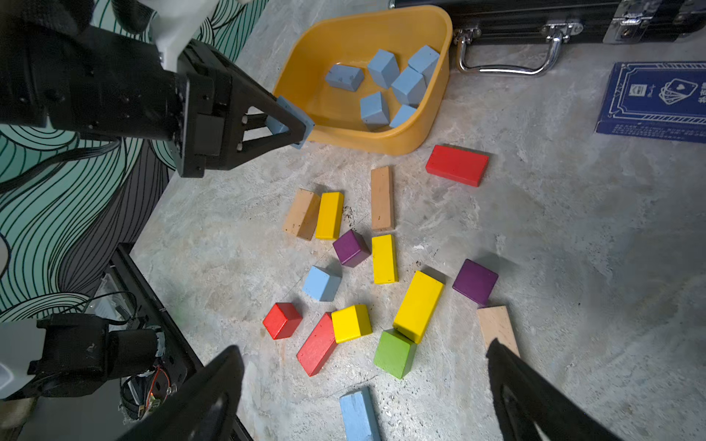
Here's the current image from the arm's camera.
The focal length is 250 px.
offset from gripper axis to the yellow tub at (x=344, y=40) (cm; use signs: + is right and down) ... (-2.6, -14.5)
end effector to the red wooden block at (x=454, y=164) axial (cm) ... 20.9
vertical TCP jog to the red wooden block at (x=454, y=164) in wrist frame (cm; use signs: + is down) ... -1.4
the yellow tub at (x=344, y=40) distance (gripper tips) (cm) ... 41.8
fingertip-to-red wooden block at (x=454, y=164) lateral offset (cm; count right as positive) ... +10.4
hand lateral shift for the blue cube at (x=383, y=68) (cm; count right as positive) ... +3.1
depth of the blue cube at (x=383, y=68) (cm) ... 33.4
